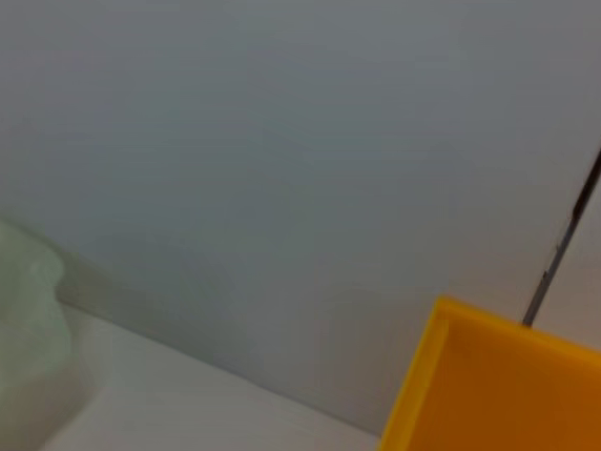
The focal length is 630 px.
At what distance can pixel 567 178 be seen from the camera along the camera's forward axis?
0.237 meters

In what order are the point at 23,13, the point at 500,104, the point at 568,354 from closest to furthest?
the point at 500,104, the point at 568,354, the point at 23,13

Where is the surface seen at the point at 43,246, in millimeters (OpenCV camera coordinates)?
(-156, 13, 396)

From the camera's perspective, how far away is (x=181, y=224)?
34.1 cm

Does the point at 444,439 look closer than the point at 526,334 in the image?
No

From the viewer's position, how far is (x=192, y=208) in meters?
0.331

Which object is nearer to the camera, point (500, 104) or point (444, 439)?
point (500, 104)

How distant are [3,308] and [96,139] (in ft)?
0.463

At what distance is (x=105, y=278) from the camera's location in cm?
39.9

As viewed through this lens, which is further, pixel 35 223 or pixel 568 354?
pixel 35 223

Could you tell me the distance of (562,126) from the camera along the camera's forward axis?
0.750ft

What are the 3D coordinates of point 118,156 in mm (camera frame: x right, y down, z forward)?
(-94, -36, 335)

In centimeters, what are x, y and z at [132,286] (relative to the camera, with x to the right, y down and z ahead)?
(-10.2, 3.7, 39.1)

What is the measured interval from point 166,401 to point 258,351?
64mm

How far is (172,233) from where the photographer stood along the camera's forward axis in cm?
34.8

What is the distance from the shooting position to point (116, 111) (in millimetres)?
318

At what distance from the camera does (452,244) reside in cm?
27.5

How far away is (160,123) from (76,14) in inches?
2.35

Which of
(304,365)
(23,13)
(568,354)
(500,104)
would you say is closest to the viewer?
(500,104)

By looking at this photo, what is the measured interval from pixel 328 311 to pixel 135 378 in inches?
5.51

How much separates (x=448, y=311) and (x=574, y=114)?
107mm

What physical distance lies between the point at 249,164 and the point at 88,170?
106 millimetres

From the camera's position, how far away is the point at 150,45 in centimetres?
28.6
